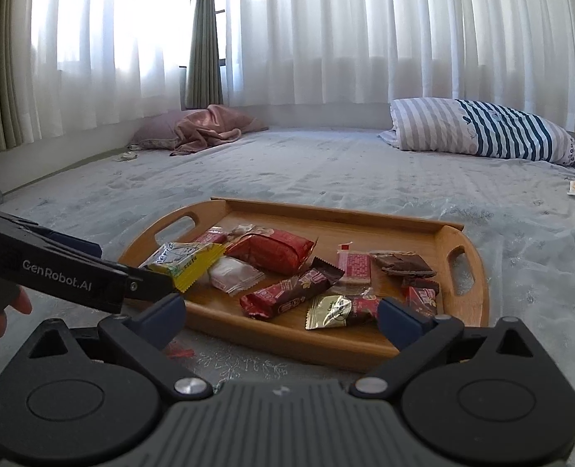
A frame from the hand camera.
How much distance lies between the surface at 72,20 and the surface at 482,31, point to point, in inches?
Answer: 74.2
is the camera less than 20 inches away from the surface at 248,135
Write 1 for yes and 0 for no.
Answer: 0
Tell me how far into the scene the surface at 364,15 sits, measured from the camera. I need it in inches.
Answer: 50.7
Tell me which of the surface at 58,282 and the surface at 339,21 is more distant from the lens.
Answer: surface at 339,21
Depth estimate for the surface at 482,31, please. I need it in inches.
Answer: 43.0
Looking at this photo, what's the depth of the surface at 226,170, in inches?
Answer: 30.6
Distance of the surface at 72,20 from the lens, in inches?
Answer: 30.2
